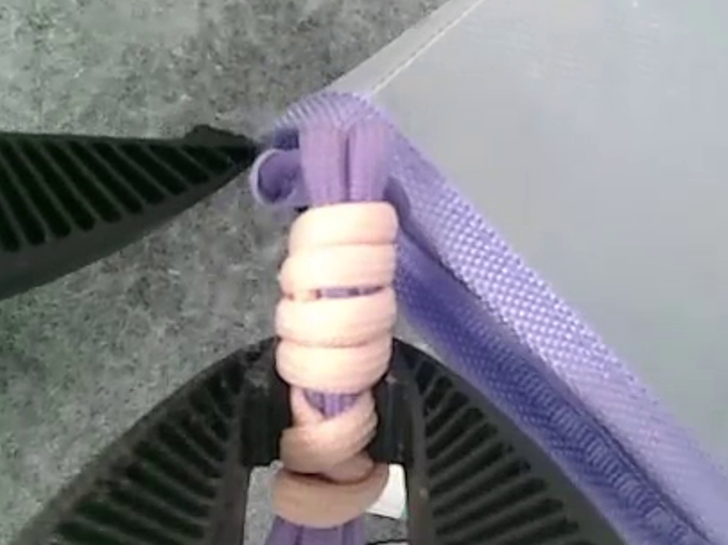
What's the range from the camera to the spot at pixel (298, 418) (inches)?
around 4.7in
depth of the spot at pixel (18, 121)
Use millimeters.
around 236mm
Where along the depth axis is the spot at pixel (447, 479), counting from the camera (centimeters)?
around 9.9cm
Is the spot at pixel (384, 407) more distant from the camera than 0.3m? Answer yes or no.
no
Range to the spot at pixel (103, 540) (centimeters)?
around 8.6cm
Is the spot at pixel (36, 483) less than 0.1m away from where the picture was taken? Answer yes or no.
no
